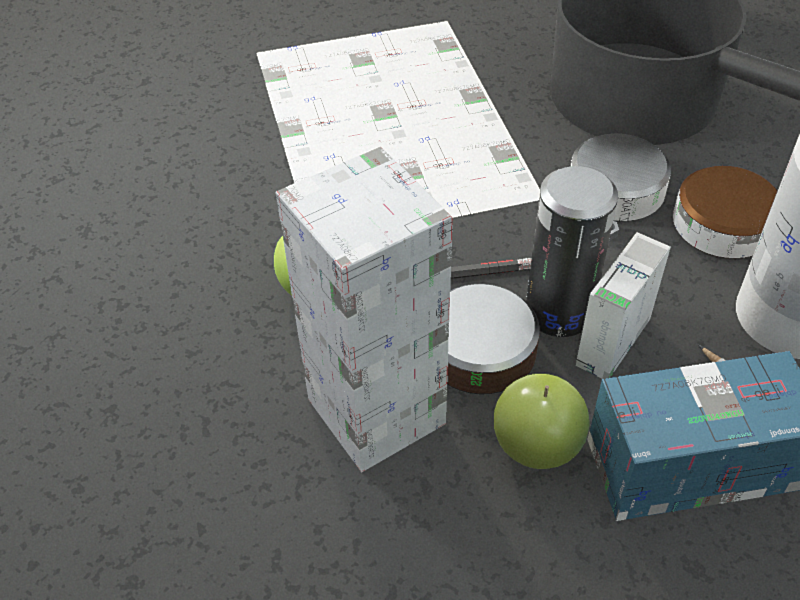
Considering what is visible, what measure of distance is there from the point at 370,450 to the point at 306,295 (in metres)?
0.128

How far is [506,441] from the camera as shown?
2.038ft

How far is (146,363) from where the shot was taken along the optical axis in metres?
0.714

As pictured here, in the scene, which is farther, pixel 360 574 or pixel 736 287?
pixel 736 287

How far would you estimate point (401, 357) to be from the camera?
0.581 meters

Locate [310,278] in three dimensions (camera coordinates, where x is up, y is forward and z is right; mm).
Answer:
(13, 549, -53)

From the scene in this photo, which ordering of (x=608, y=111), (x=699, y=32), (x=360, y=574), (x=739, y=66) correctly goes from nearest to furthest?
(x=360, y=574)
(x=739, y=66)
(x=608, y=111)
(x=699, y=32)

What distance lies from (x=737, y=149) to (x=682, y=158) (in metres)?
0.055

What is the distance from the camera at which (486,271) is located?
762mm

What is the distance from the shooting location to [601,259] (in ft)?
2.187

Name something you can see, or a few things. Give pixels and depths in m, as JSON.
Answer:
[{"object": "pot", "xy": [653, 85], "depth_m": 0.822}, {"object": "box", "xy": [370, 301], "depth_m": 0.525}]

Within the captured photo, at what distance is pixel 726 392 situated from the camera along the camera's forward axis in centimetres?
59.7

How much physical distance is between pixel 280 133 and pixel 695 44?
426 mm

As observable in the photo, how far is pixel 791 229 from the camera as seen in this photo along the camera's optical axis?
0.638m

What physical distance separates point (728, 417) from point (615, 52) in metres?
0.367

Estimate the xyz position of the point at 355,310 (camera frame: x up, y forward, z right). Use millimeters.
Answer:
(-6, 522, -25)

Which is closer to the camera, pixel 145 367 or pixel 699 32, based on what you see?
pixel 145 367

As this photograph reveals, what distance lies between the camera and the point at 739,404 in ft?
1.939
